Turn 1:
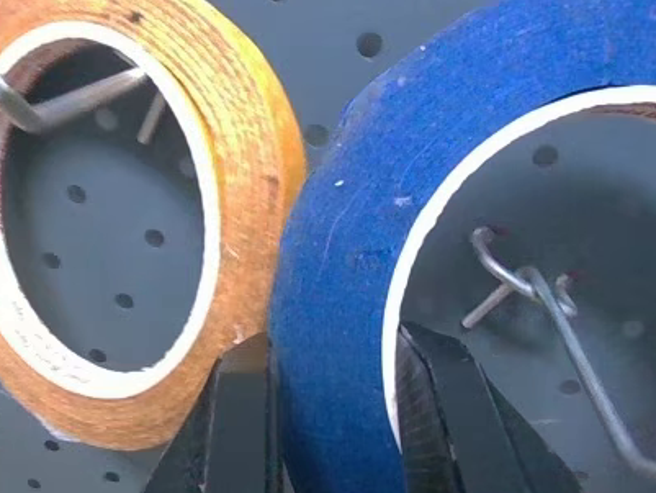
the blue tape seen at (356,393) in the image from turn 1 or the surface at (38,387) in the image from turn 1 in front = The blue tape seen at (356,393) in the image from turn 1.
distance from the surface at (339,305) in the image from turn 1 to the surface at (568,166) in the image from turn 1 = 7.7 centimeters.
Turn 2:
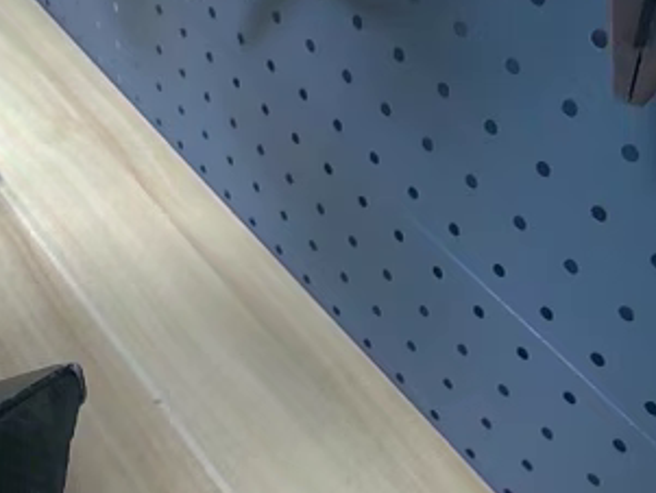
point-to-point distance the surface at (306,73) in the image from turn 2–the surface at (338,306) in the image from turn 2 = 11.4 centimeters.
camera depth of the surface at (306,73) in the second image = 36.9 centimeters.
